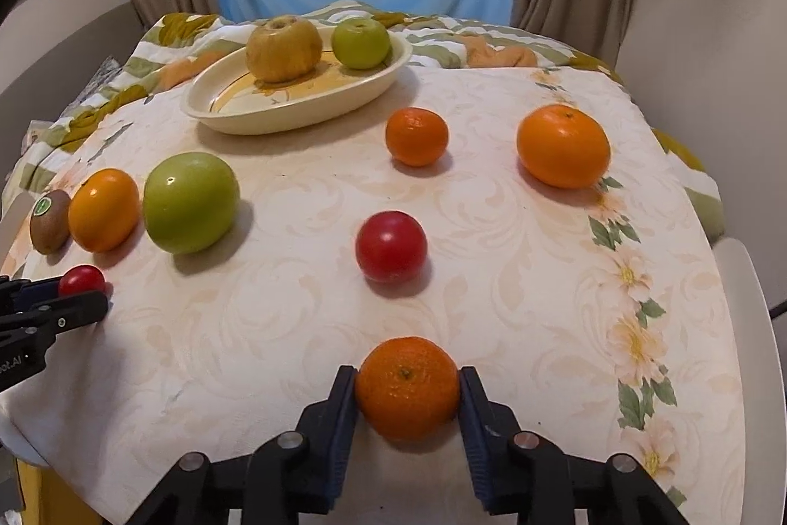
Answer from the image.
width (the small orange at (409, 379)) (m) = 0.034
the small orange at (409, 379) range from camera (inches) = 4.0
